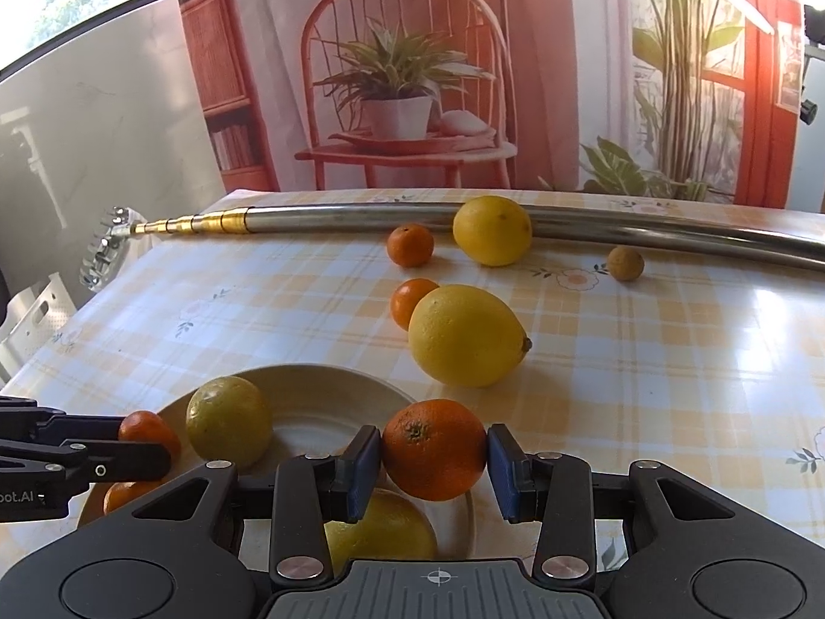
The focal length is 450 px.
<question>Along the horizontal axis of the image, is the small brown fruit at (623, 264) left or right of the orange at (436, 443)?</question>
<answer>right</answer>
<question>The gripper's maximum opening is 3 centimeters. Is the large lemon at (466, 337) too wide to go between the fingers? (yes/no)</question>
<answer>Yes.</answer>
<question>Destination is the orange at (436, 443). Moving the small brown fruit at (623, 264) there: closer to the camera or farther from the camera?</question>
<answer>closer</answer>
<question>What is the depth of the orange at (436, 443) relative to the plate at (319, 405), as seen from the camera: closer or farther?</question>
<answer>closer</answer>
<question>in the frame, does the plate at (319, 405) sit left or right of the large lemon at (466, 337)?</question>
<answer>left</answer>
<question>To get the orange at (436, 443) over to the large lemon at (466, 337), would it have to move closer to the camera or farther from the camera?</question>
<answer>farther</answer>
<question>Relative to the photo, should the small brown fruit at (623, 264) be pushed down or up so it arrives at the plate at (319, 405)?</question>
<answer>down</answer>
